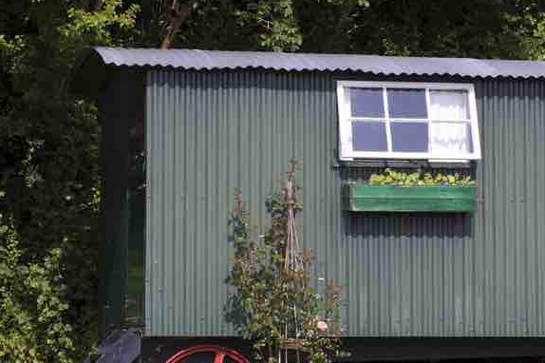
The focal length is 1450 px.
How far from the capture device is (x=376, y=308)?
14976 millimetres

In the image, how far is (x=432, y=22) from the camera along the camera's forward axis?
81.0 feet

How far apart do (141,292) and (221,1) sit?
8.54 meters

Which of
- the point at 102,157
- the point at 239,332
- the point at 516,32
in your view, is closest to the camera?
the point at 239,332

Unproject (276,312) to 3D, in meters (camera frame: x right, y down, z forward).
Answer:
(0.04, 1.30, 14.44)

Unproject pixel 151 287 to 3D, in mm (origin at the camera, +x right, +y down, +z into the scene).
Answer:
(-1208, 1057, 14514)

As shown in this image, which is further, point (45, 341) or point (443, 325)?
point (45, 341)

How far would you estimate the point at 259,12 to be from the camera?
855 inches

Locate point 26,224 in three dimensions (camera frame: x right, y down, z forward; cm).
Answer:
(-321, 57, 1907)

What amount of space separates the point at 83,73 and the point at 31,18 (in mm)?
1496

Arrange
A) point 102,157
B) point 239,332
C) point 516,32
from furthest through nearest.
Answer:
point 516,32 > point 102,157 > point 239,332

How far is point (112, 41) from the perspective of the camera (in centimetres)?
2101

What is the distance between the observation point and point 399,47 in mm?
23482

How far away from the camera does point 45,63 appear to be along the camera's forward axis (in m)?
18.4

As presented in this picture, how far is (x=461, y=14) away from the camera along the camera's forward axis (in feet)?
81.9

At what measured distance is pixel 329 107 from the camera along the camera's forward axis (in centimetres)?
1511

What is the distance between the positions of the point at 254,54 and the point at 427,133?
6.49ft

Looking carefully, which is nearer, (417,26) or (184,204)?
(184,204)

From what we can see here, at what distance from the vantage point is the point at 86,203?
19.1 m

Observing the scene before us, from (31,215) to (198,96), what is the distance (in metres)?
4.98

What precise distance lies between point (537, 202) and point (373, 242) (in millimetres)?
1894

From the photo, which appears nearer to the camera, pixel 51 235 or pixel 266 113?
pixel 266 113

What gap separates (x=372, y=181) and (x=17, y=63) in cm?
544
